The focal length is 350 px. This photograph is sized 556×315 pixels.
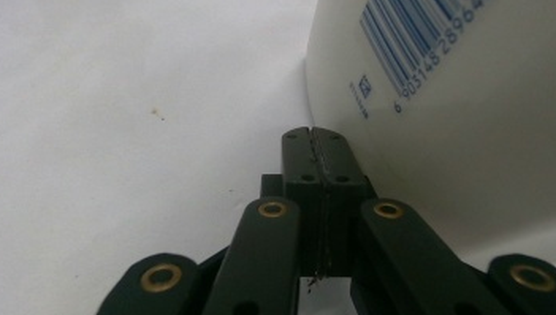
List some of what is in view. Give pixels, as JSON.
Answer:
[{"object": "white pump bottle", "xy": [460, 106]}]

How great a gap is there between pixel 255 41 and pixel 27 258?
0.342ft

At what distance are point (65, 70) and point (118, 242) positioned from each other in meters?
0.067

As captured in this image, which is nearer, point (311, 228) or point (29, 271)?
point (311, 228)

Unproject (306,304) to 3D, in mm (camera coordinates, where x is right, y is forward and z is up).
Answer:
(8, 99, -43)

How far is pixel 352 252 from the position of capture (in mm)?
78

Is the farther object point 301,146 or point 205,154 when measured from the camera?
point 205,154

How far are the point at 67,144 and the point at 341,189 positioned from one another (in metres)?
0.092

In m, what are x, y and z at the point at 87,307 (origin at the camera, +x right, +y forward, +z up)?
(-0.053, 0.096, -0.042)

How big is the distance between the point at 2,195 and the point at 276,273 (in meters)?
0.098

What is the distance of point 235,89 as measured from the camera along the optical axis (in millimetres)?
127

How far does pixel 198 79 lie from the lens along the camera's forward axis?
12.7 cm

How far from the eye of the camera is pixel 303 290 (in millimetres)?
101

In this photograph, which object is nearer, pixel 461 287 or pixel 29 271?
pixel 461 287

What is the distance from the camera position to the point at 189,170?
113 mm

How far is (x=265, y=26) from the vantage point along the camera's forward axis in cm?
14.0

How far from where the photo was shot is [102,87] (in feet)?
0.405

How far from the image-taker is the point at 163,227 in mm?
106
